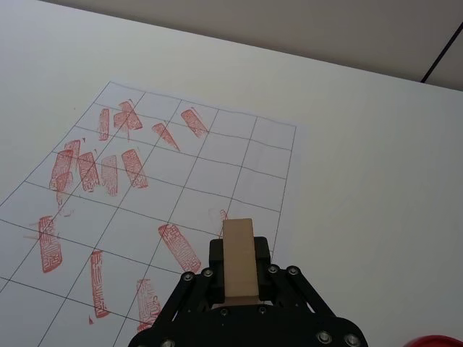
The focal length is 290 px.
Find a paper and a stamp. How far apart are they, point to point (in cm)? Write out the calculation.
Paper: at (121, 210), depth: about 21.4 cm
Stamp: at (174, 240), depth: about 20.3 cm
Gap in the image plane: about 4.7 cm
Depth gap = 21.4 - 20.3 = 1.1 cm
Straight-line distance = sqrt(gap in the image plane^2 + depth gap^2) = sqrt(4.7^2 + 1.1^2) = 4.8 cm
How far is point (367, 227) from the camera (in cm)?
22.1
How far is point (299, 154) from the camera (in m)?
0.26
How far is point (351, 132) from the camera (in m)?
0.28
